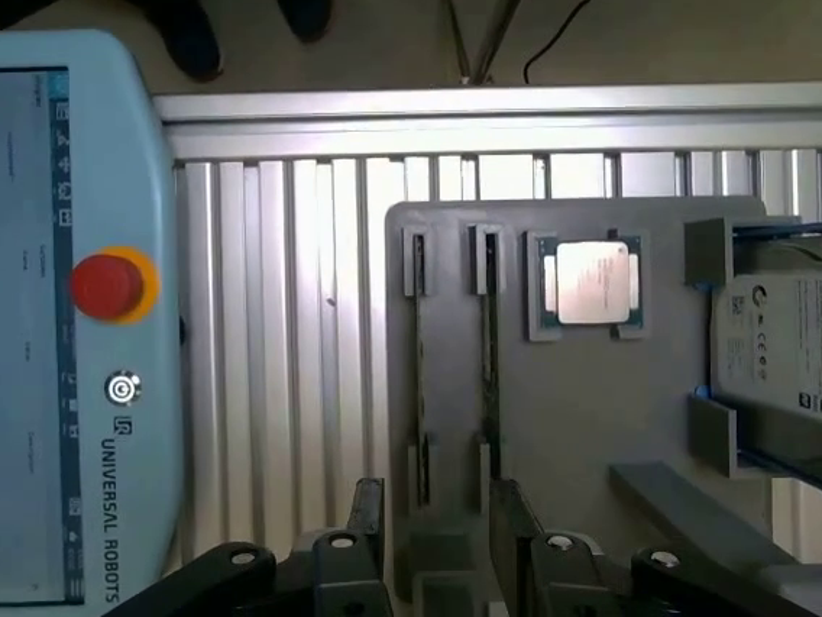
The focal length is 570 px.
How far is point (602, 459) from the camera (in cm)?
30.7
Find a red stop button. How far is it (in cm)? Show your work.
Location: (106, 283)
Opposite edges: (107, 255), (107, 319)
Span in the image = 319 - 255 = 64 px
Physical span ≈ 2.8 cm
Depth = focal length × physical span / span in the image = 570 × 2.8 / 64 = 24.9 cm
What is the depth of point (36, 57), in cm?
27.0
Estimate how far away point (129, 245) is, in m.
0.270
